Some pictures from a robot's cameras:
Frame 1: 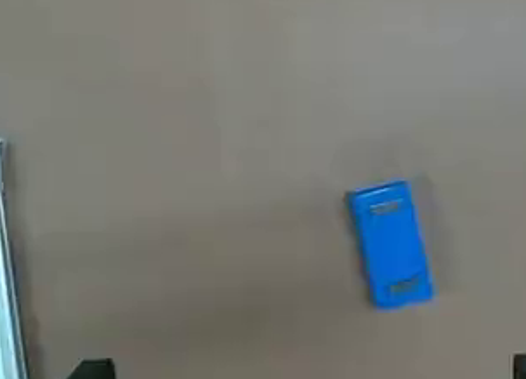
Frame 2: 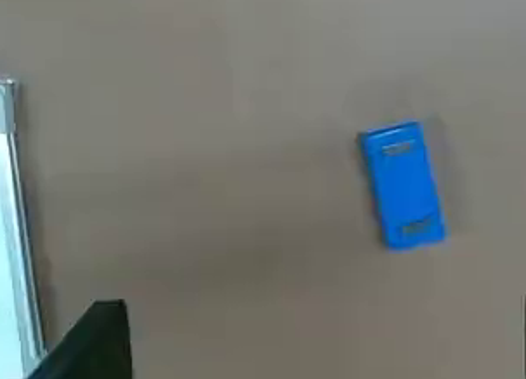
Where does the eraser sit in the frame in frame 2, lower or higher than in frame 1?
higher
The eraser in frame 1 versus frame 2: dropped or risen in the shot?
dropped
